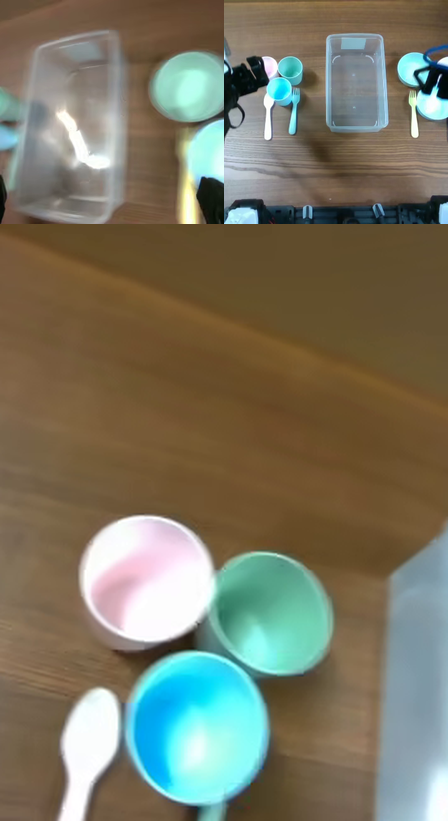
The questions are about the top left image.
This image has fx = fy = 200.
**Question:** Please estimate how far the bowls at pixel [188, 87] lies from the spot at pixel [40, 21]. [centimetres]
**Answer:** 45 centimetres

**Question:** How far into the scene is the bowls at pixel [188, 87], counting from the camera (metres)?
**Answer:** 0.38 metres

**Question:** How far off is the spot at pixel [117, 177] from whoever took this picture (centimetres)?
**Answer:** 38 centimetres

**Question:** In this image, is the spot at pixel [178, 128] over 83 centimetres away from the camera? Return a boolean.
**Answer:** false

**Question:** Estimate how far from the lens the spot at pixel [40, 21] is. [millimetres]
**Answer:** 569 millimetres

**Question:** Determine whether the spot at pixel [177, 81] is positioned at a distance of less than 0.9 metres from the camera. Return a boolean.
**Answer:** true

